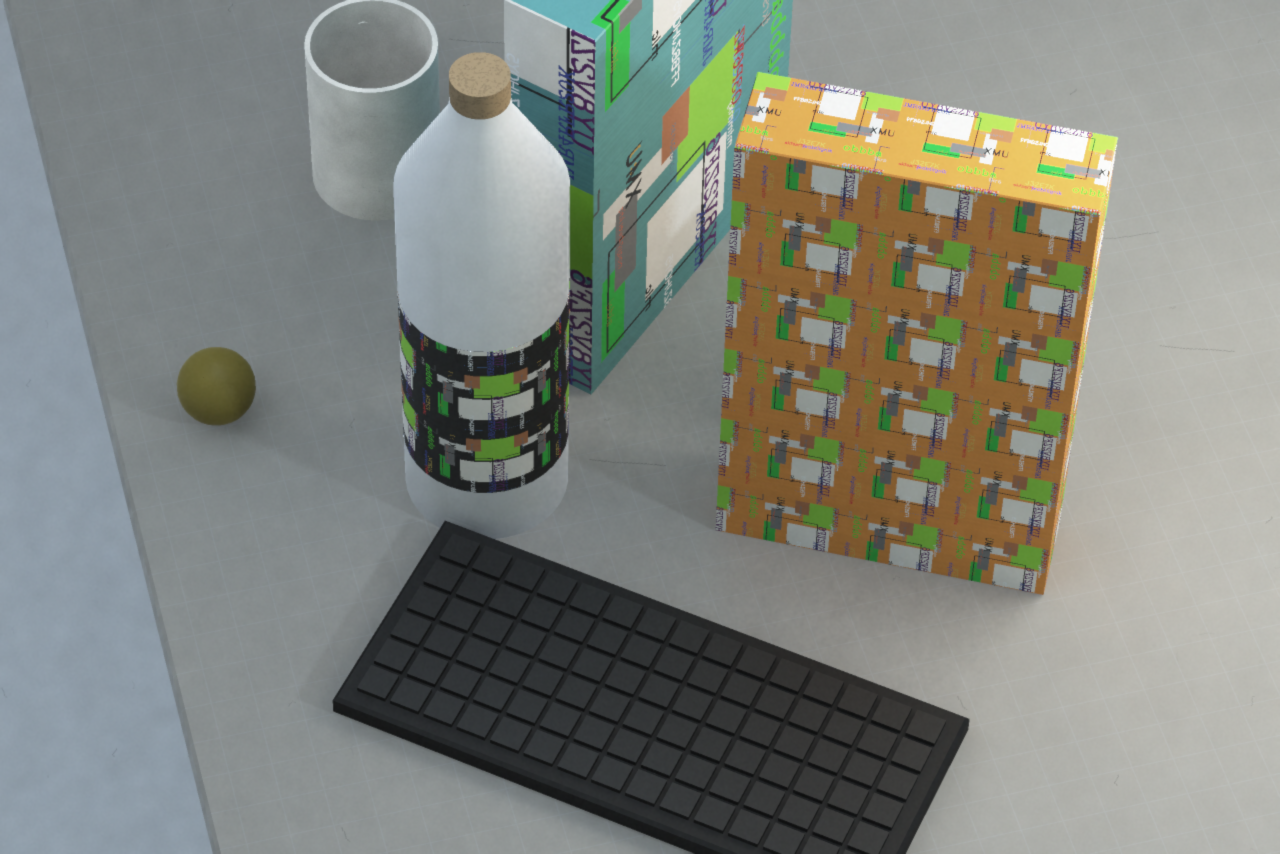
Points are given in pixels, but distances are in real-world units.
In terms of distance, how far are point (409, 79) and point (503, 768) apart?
40.9 cm

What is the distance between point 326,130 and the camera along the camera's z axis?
7.845ft

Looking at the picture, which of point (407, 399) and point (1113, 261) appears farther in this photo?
point (1113, 261)

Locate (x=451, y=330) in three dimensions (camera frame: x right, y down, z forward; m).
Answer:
(-0.095, -0.049, 2.162)

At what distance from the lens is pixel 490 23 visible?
2534 mm

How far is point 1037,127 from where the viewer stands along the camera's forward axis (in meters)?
2.08

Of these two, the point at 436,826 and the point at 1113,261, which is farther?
the point at 1113,261

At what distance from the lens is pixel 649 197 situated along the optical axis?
2300mm

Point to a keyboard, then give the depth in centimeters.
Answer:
(645, 709), 220.2 centimeters

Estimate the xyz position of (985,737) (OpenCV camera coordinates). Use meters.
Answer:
(0.178, 0.160, 2.215)

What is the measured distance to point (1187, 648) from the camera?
2.25 m

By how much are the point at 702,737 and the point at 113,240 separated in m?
0.48

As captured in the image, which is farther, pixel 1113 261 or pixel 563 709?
pixel 1113 261

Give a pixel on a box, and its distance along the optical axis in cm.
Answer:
[906,328], 213.5 cm

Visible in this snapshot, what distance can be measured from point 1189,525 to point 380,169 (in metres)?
0.49

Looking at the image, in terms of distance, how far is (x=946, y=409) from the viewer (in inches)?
85.65

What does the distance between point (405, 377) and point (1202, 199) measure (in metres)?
0.51

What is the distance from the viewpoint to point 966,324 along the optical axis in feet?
6.96

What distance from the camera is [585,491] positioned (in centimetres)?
231.3
